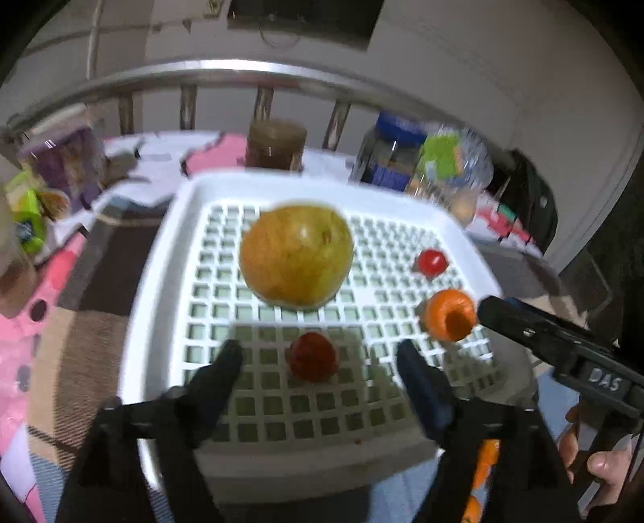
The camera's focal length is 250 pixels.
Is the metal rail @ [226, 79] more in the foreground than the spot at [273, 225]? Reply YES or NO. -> NO
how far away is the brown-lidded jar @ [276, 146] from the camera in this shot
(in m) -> 0.246 metres
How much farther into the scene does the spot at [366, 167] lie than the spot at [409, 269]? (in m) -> 0.035 metres
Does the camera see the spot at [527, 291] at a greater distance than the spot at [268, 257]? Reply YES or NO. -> YES
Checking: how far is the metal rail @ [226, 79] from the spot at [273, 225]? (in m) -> 0.370 metres
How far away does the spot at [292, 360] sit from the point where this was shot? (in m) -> 0.127 metres
